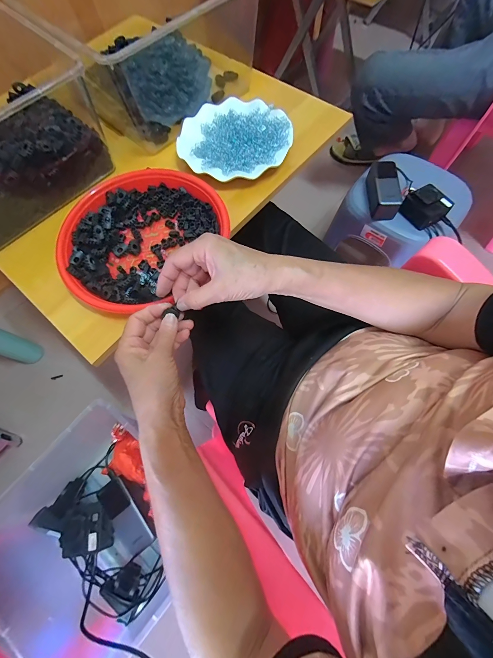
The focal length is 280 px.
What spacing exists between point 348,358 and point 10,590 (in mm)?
620

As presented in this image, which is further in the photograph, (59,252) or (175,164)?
(175,164)

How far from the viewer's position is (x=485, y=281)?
15.87 inches

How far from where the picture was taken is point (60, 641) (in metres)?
0.428

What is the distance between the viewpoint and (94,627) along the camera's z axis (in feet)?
1.515

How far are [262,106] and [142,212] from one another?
0.932ft

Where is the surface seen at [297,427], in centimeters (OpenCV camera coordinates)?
(5.9, 11.3, 32.4)

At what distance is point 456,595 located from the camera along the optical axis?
0.139 metres

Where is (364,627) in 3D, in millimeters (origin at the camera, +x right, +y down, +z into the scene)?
(76, 192, 180)

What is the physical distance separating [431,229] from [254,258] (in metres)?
0.578

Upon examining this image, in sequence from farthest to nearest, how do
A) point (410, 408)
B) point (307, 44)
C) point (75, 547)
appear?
point (307, 44)
point (75, 547)
point (410, 408)

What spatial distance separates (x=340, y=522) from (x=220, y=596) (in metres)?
0.118

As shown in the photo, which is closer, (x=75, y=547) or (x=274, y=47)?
(x=75, y=547)

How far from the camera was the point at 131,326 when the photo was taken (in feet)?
1.009

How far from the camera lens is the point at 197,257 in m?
0.288

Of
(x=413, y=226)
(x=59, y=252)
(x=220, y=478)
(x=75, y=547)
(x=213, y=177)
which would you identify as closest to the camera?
(x=220, y=478)

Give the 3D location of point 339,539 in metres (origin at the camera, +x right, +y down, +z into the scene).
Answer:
(0.071, 0.159, 0.212)

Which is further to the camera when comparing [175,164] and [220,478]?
[175,164]

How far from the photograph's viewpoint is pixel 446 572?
0.148m

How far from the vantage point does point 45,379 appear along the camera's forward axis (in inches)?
35.03

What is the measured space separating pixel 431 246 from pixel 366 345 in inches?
8.56

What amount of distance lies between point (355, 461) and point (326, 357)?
0.131 metres

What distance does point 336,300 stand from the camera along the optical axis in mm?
318
